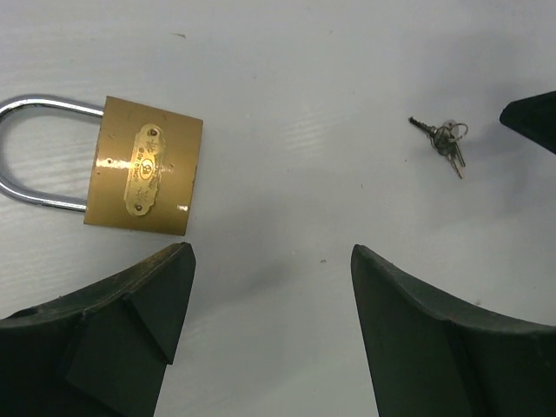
Pulling the shackle seen at (x=12, y=190) toward the side edge of the photo it's farthest from: right or left? -> right
To crop the padlock seen at (x=143, y=173) out of this picture while leaving the shackle seen at (x=12, y=190) in, which edge, left or right, should the crop come from? -> right
